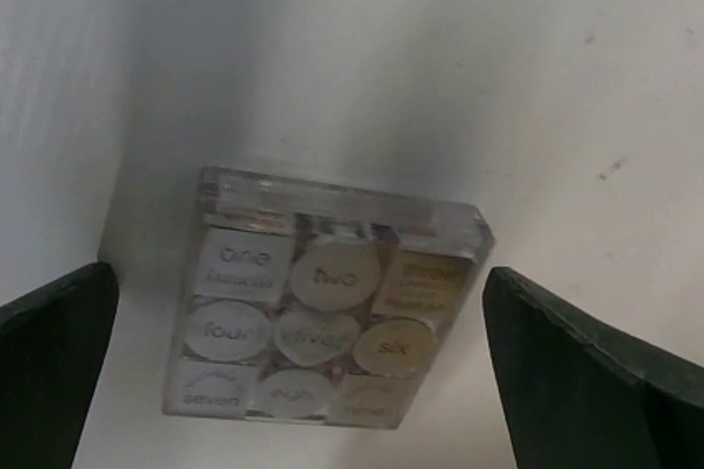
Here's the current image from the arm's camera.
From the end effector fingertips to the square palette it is 0.5in.
